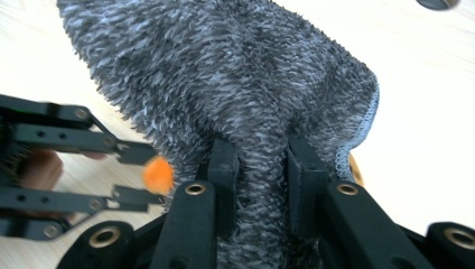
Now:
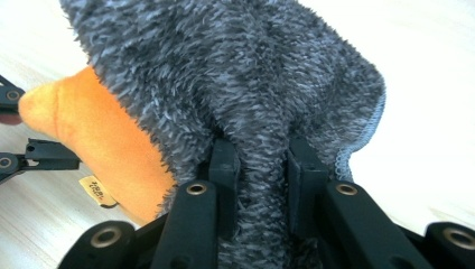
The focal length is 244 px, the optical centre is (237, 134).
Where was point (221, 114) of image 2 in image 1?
moved
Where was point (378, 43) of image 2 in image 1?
[411, 82]
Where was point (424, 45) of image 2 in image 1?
[455, 84]
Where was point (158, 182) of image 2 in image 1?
hidden
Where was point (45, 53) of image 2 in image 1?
hidden
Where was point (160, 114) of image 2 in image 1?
moved
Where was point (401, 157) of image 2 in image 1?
[438, 189]
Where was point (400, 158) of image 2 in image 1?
[437, 190]
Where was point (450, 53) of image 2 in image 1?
out of view
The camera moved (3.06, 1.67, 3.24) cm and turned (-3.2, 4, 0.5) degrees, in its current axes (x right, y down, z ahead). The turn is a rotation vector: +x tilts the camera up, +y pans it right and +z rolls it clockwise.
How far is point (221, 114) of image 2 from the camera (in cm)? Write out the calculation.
Same point in image 1: it moved, so can't triangulate
Depth by eye ≈ 9.0 cm
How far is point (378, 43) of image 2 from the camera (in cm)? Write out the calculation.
Same point in image 1: (411, 82)
Lens distortion: small
Without the rotation = (411, 82) rotated by (3.2, -4, -0.5) degrees = (388, 69)
Disparity in y = 69 − 43 = 26 px
Pixels from centre = 69 − 134 = -65 px
Depth = (focal length × move down − pixels from centre × move ahead) ÷ disparity = (244 × 1.67 − (-65) × 3.24) ÷ 26 = (407.48 − (-210.6)) ÷ 26 = 618.08 ÷ 26 = 23.8 cm
